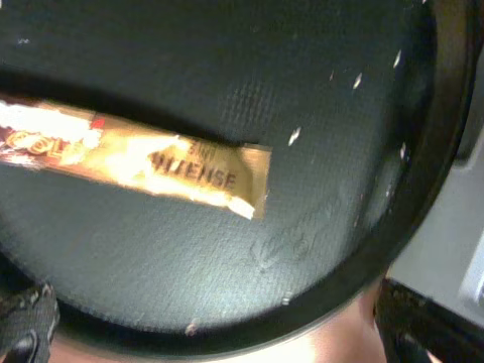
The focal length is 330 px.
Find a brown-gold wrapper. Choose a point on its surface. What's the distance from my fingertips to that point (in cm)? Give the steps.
Where the fingertips would meet: pixel (215, 298), depth ≈ 9.5 cm
Brown-gold wrapper: pixel (41, 135), depth ≈ 15.9 cm
Ahead = object depth − fingertip depth = 15.9 − 9.5 = 6.4 cm
Right of the fingertips ≈ -8.5 cm
Down from the fingertips ≈ -5.7 cm
Total distance = √(ahead² + right² + down²) = √(6.4² + (-8.5)² + (-5.7)²) = 12.1 cm
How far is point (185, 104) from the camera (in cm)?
20.0
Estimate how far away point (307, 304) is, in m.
0.270
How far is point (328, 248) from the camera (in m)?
0.270
